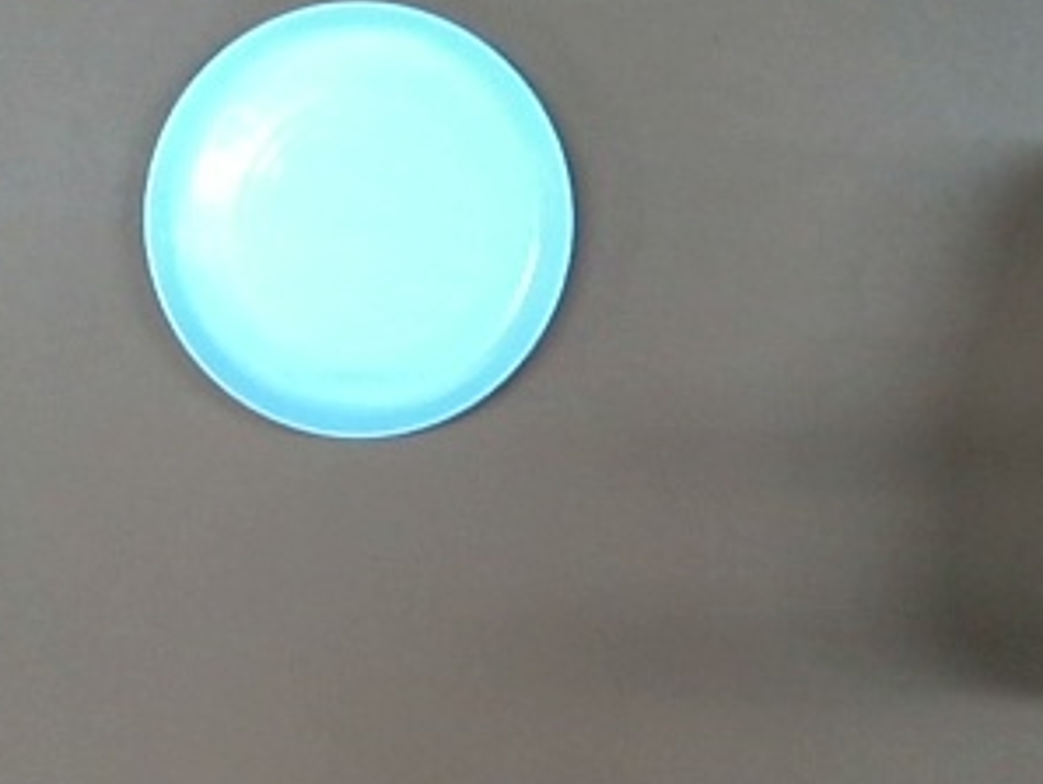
please estimate depth for the blue plate at 362,194
[mm] Roughly is fine. Tell me briefly.
Estimated at 596 mm.
Measure the width of the blue plate at 362,194 from the image. [mm] Roughly is fine. Tell me briefly.
Best guess: 184 mm.
